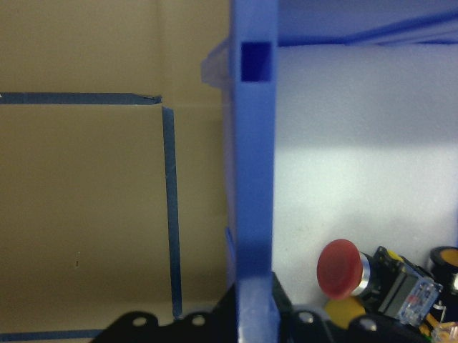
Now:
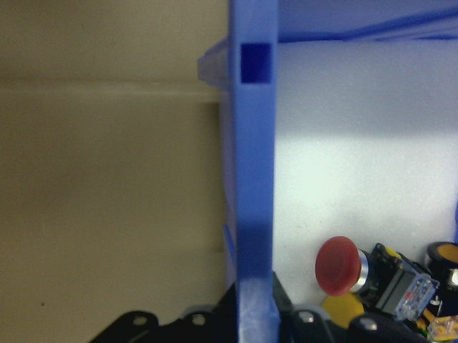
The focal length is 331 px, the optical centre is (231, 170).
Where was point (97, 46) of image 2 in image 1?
out of view
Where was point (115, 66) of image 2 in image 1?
out of view
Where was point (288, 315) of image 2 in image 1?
on the gripper
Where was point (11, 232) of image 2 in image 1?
out of view
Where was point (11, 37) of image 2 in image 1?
out of view
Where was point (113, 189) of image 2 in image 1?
out of view
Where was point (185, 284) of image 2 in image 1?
[98, 19]
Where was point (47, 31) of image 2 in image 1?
out of view
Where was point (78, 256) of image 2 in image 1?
out of view
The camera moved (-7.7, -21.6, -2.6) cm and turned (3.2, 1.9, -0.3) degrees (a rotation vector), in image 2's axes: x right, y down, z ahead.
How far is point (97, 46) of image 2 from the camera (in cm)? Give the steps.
Same point in image 1: out of view, so can't triangulate
Depth ≈ 25.6 cm
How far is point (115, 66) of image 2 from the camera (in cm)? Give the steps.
Same point in image 1: out of view, so can't triangulate
Depth ≈ 26.0 cm
